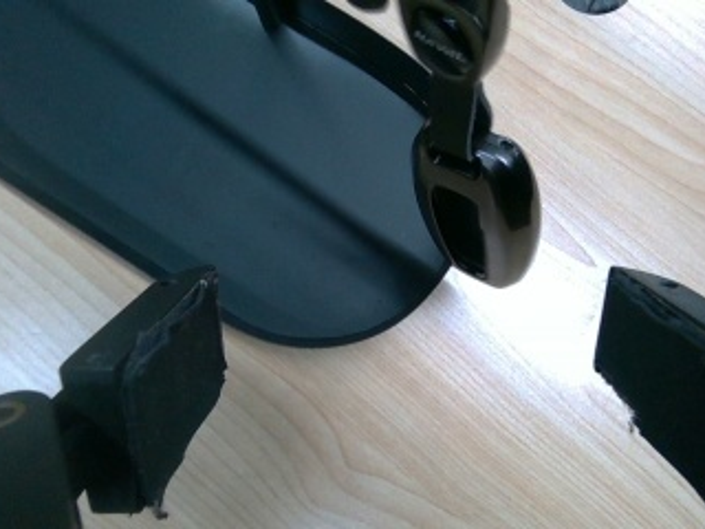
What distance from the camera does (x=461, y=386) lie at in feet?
0.799

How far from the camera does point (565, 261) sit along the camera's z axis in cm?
24.8

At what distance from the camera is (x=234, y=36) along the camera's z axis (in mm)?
259

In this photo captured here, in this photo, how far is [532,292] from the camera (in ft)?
0.810

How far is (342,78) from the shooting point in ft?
0.842

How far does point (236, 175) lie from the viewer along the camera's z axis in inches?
9.98

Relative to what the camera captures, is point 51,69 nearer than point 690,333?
No

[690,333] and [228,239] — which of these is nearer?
[690,333]

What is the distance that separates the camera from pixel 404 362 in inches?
9.63

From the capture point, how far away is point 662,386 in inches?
3.03

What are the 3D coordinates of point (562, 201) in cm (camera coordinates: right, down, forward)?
(11.2, -3.3, 25.1)

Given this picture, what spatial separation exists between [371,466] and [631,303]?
0.618ft

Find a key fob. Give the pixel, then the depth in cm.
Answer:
(479, 208), 16.7 cm

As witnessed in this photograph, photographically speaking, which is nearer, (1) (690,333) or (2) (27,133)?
(1) (690,333)

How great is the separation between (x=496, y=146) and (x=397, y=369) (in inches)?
5.16

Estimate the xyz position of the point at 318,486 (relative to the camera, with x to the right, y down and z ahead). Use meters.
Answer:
(-0.017, 0.111, 0.240)

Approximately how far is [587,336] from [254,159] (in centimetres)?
19.7

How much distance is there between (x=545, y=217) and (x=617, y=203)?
0.132 feet
